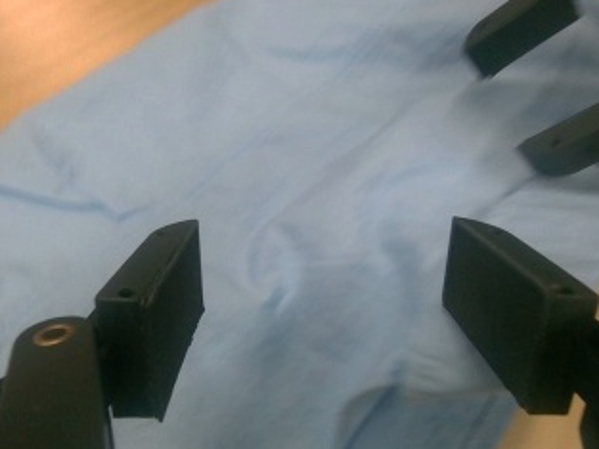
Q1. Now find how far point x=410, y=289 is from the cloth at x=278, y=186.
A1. 0.075m

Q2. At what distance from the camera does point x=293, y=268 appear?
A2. 0.168m

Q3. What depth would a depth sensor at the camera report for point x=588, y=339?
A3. 0.069m

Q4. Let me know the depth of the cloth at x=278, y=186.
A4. 0.193m

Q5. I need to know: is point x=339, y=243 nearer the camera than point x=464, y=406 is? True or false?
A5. false

